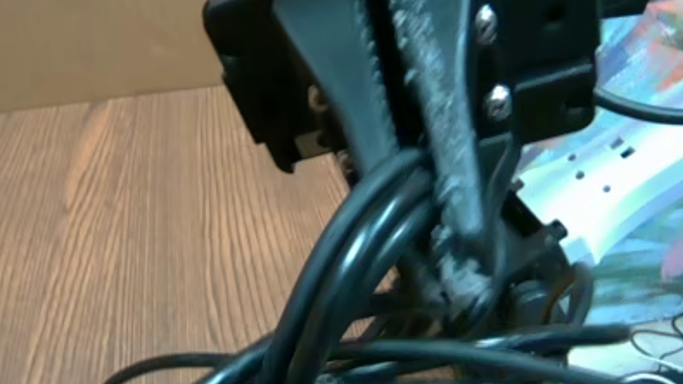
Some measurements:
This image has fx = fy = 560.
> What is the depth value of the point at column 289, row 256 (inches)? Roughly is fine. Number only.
23
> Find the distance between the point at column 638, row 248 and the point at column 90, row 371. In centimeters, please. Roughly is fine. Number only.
128
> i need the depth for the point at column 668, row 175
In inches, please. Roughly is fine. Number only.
14
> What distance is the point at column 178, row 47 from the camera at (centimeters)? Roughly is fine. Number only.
81
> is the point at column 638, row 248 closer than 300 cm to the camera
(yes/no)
yes
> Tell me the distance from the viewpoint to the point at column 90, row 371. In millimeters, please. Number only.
466
